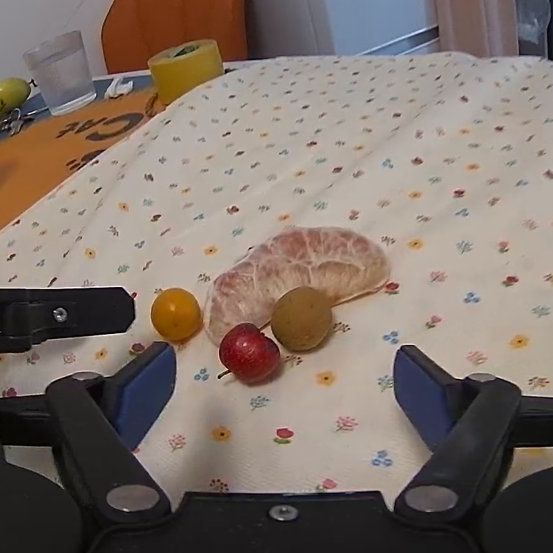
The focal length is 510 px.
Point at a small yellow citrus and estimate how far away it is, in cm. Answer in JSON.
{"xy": [175, 314], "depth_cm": 22.5}
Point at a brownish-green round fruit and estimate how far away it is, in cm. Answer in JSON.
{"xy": [301, 317], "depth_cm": 20.5}
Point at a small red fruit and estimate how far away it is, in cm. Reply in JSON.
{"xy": [249, 354], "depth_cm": 19.5}
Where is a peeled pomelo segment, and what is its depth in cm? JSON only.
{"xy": [303, 269], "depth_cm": 23.5}
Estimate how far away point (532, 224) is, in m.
0.241
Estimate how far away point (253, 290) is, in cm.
23.1
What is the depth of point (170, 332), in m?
0.227
